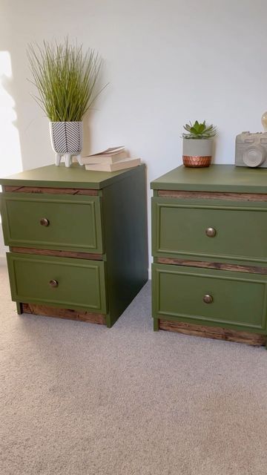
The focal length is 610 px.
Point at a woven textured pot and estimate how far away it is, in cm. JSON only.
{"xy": [66, 140], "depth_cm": 254.5}
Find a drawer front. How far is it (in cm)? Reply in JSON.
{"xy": [59, 275], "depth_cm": 240.0}
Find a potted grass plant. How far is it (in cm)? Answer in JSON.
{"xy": [64, 91], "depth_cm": 250.6}
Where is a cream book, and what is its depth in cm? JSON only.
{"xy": [114, 165], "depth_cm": 241.4}
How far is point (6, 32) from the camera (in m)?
2.73
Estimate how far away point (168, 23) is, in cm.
248.7
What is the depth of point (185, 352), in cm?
224.5
